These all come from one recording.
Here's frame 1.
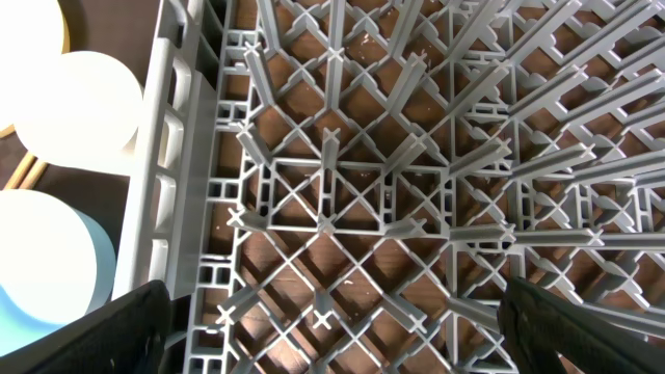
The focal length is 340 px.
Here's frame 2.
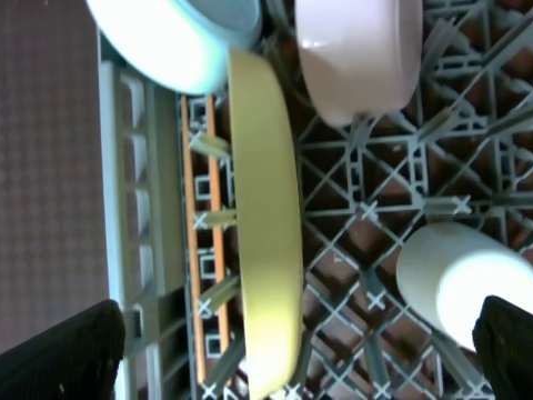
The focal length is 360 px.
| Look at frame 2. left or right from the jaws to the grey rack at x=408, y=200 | right |
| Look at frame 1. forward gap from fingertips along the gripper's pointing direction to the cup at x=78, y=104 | 14 cm |
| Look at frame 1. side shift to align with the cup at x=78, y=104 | 16 cm left |
